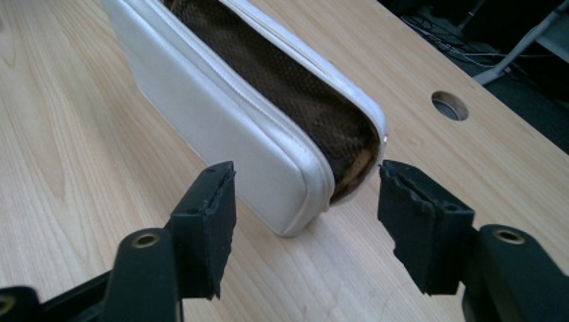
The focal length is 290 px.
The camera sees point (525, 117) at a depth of 1538 mm.
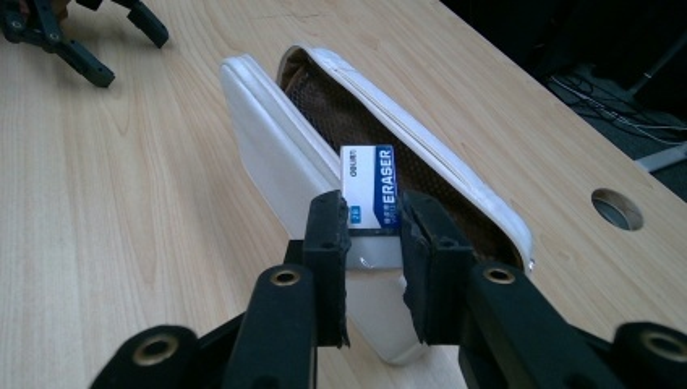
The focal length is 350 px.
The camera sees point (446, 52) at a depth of 462 mm.
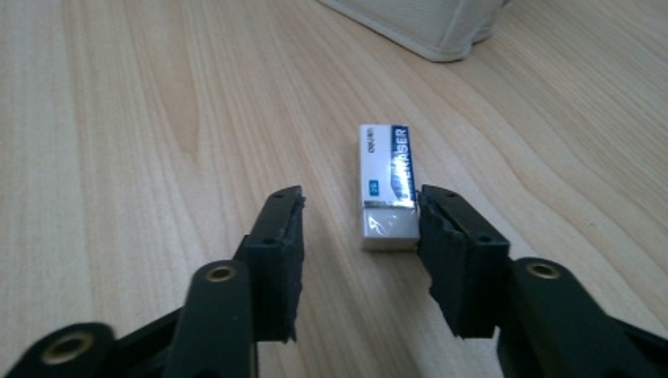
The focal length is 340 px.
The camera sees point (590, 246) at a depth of 113 mm.
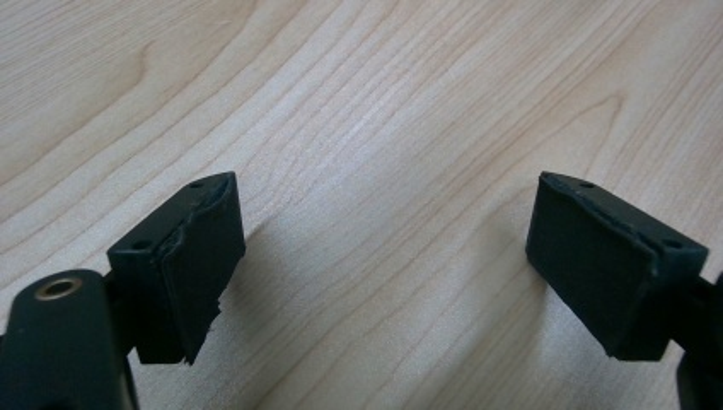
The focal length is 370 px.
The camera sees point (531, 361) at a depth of 91 mm.
